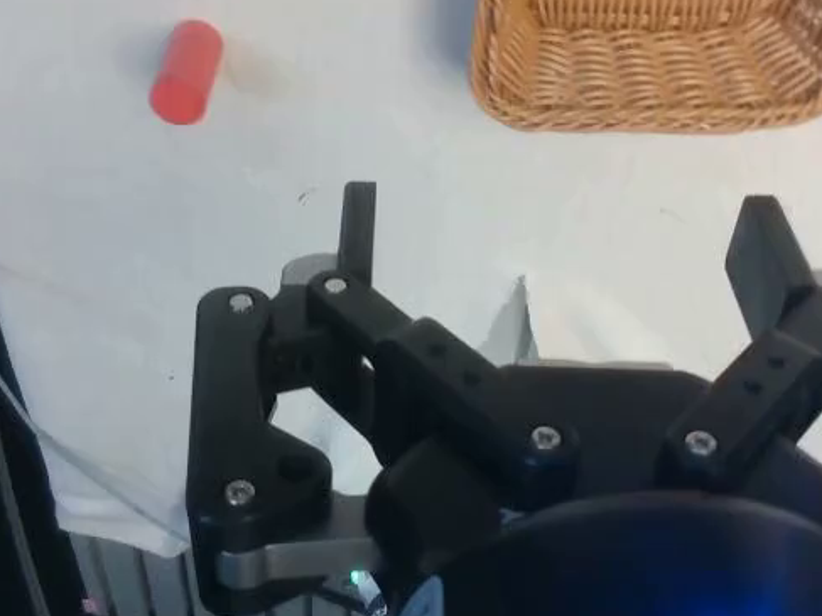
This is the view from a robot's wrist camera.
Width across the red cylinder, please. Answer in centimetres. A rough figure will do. 3
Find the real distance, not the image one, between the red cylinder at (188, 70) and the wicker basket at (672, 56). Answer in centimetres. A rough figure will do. 25
